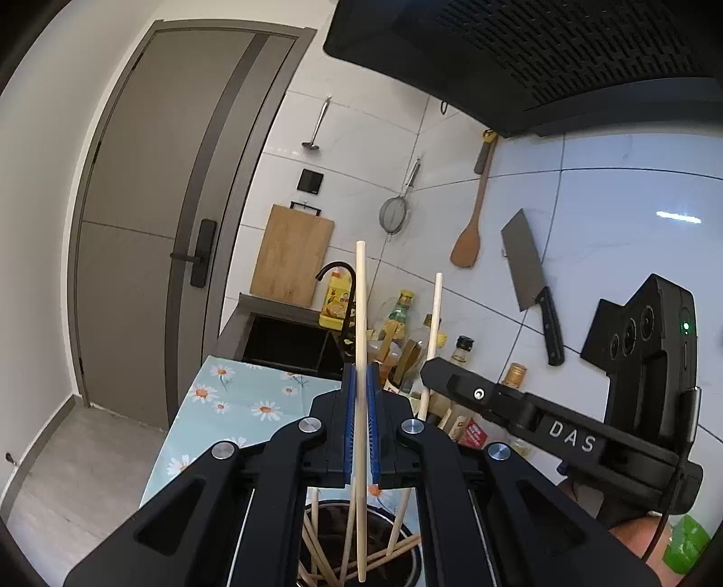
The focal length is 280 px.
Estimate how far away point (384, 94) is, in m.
0.981
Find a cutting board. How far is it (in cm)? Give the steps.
Pixel: (294, 243)
Opposite edges: (279, 301), (304, 212)
Size in the image = √((304 - 279)² + (301 - 212)²) = 92 px
True size ≈ 36.9 cm
Distance from the camera = focal length · true size / size in the image = 280 · 36.9 / 92 = 112.3 cm
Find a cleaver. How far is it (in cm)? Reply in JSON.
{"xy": [525, 267], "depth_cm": 43.8}
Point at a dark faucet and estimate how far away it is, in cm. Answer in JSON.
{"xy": [347, 349], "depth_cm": 95.0}
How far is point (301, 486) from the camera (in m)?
0.062
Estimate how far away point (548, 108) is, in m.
0.329
